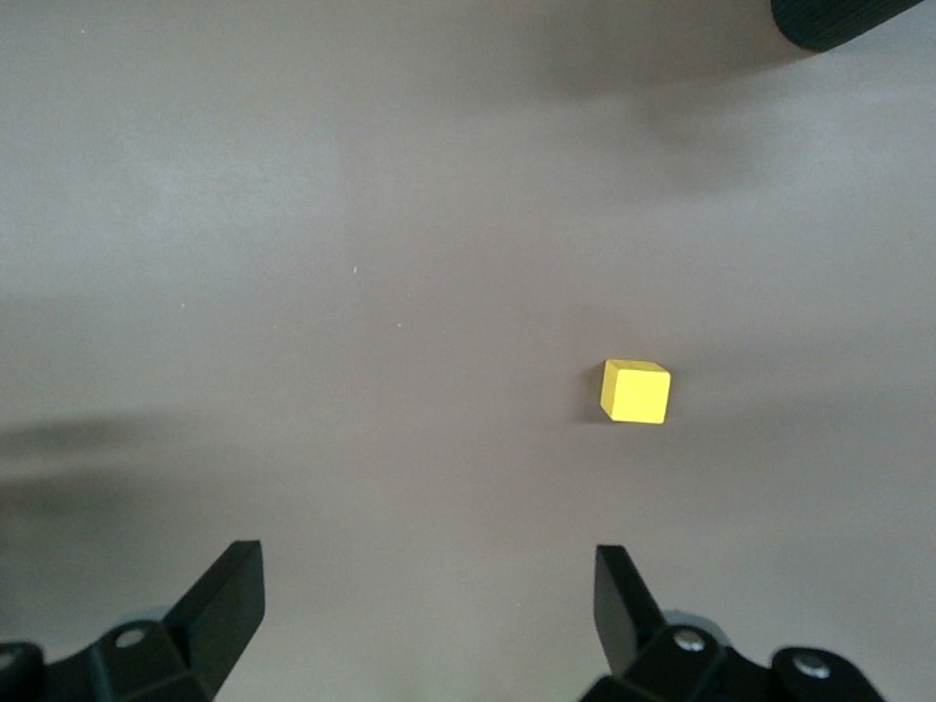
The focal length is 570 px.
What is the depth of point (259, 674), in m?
0.632
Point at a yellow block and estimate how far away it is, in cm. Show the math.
Position in the image: (635, 388)
Endpoints: (603, 388), (667, 394)
Size in the image = √((667 − 603)² + (394 − 388)²) = 64 px
Actual size ≈ 5.8 cm
Distance = focal length × actual size ÷ size in the image = 570 × 5.8 ÷ 64 = 51.7 cm
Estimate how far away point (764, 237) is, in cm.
53.8
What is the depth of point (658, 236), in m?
0.538
